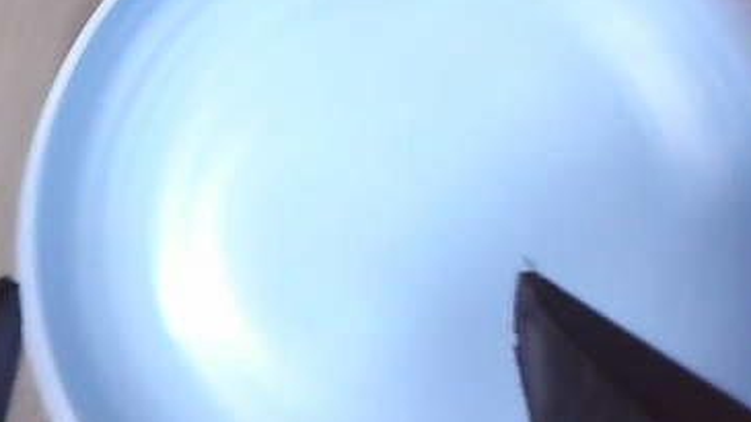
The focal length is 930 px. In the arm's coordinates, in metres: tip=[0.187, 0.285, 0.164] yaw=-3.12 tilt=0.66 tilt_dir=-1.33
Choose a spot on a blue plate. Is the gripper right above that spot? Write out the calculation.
Blue plate: pixel (418, 66)
Where the gripper would land: (345, 322)
Gap right in the image ≈ 0.022 m
Gap up in the image ≈ 0.070 m
Image right, in the arm's axes = (cos(yaw), sin(yaw)) = (cos(-3.12), sin(-3.12)) = (-1.000, -0.022)
Image up, in the arm's axes = (-sin(yaw), cos(yaw)) = (0.022, -1.000)
Move = gap right × image right + gap up × image up = 0.022 × (-1.000, -0.022) + 0.070 × (0.022, -1.000) = (-0.020, -0.070) m
Goal = tip + move = (0.187, 0.285) + (-0.020, -0.070) = (0.167, 0.215) m
Distance to move = √((-0.020)² + (-0.070)²) = 0.073 m
Lined up (within 0.02 m)? 0.073 ≥ 0.02, so no
